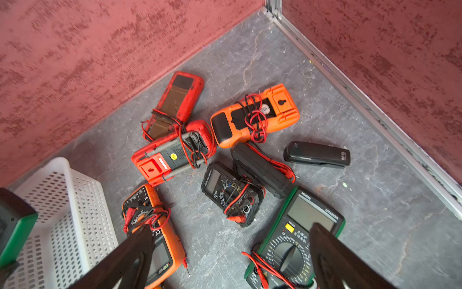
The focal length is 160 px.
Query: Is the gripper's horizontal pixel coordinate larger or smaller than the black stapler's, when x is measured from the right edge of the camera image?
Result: larger
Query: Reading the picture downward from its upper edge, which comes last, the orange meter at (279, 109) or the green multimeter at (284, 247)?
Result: the green multimeter
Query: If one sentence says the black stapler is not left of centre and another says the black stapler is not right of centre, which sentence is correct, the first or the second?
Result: the first
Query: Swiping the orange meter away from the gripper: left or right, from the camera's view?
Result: right
